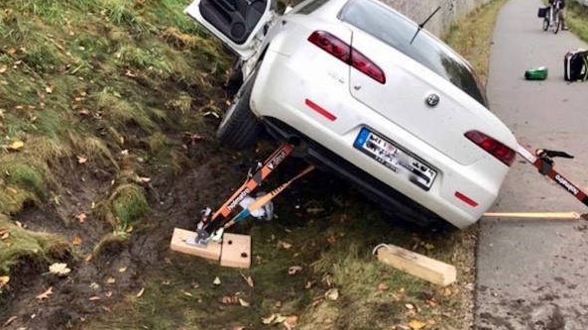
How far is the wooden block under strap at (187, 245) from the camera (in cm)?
462.9
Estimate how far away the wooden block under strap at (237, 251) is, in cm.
465.6
